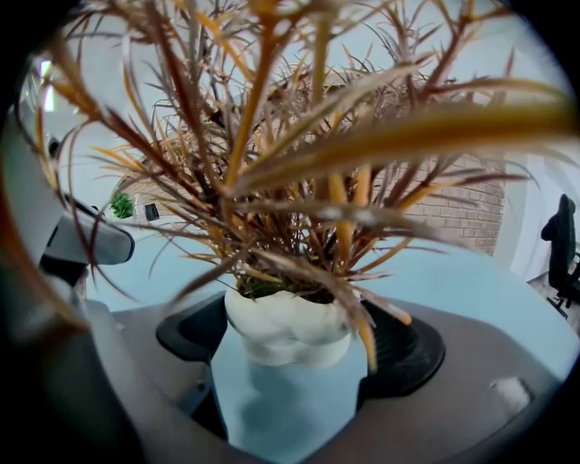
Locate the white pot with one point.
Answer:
(288,325)

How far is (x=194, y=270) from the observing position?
218 mm
